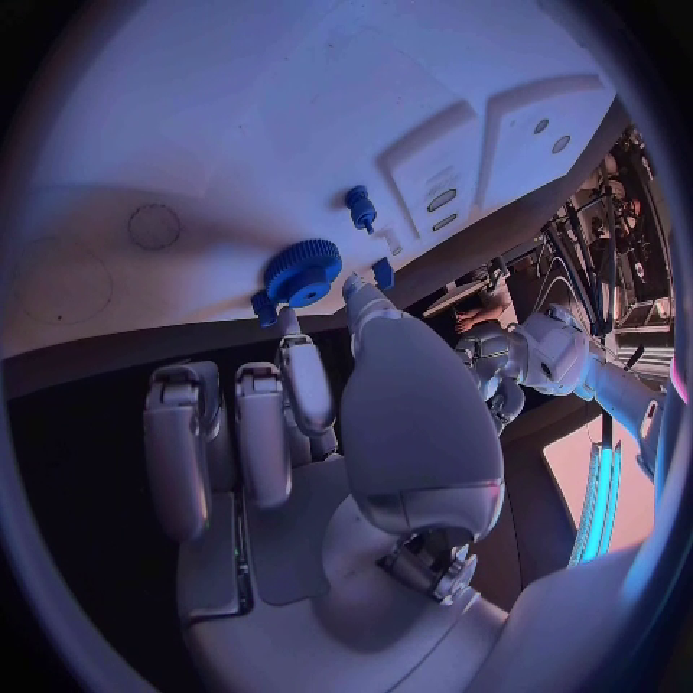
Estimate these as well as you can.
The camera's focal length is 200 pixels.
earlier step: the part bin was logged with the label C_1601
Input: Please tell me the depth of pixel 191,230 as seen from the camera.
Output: 6.8 centimeters
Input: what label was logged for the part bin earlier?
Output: the part bin was logged as C_1601.
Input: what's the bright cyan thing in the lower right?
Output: it looks like a glowing strip of cyan light.
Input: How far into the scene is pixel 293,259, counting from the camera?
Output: 11.8 centimeters
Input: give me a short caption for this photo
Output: a robot hand reaches toward blue plastic parts at the edge of a white work surface.
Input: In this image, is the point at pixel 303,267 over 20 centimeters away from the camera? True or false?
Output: false
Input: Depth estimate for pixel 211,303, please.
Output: 13.2 centimeters
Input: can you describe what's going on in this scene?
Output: a fisheye view shows a grey and white robot hand by the edge of a white surface with some blue parts on it. another robot arm is visible on the right, with a cluttered area and a glowing cyan strip beyond it. the lighting is dim and purplish.
